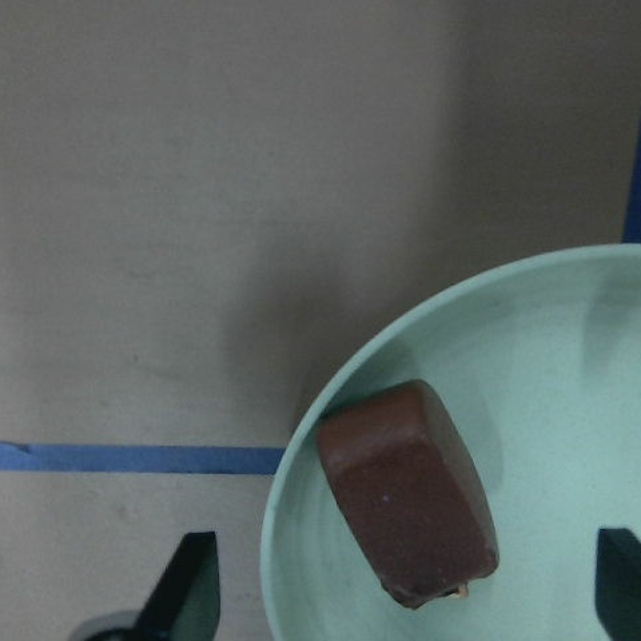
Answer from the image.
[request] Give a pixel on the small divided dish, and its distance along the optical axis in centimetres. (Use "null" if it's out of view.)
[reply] null
